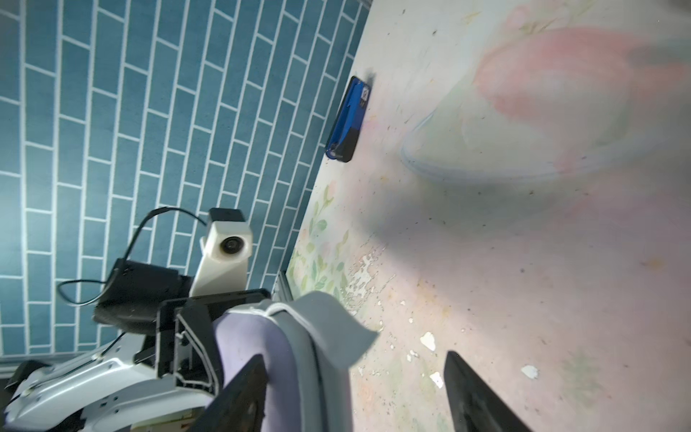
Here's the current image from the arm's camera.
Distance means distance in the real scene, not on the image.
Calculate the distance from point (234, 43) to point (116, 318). around 0.530 m
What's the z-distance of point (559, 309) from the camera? around 0.185 m
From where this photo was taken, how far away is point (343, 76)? around 0.633 m
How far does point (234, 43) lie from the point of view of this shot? around 0.518 m
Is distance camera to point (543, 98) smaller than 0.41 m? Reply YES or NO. YES
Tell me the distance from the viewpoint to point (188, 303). around 0.205 m
